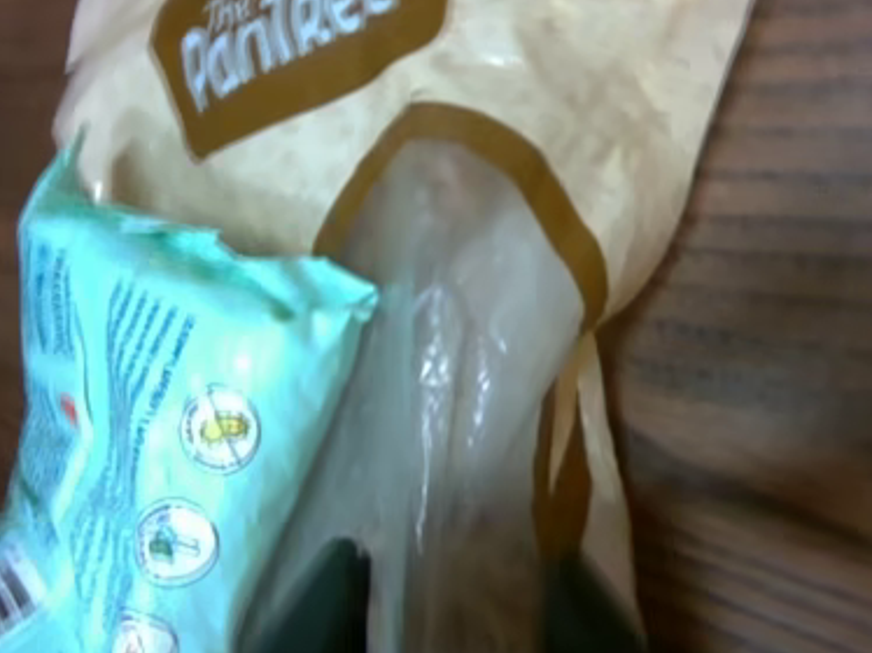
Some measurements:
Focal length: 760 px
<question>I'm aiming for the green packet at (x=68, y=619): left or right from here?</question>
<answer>left</answer>
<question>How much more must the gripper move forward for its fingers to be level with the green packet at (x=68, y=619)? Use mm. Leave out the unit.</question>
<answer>27</answer>
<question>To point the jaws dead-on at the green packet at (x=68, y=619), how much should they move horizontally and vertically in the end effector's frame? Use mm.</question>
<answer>left by 74 and down by 37</answer>
